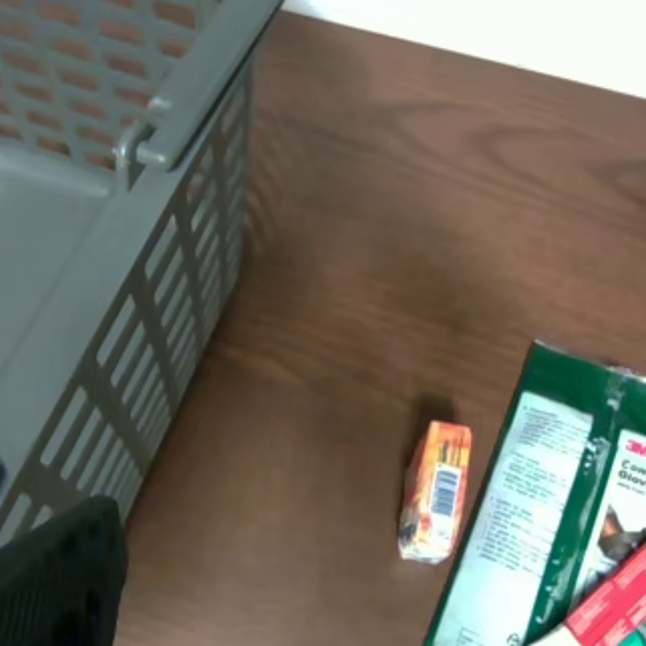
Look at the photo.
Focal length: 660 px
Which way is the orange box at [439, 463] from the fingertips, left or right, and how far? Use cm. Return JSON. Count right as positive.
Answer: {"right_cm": 2.8}
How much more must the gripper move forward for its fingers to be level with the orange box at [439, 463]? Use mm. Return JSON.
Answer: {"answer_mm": 231}
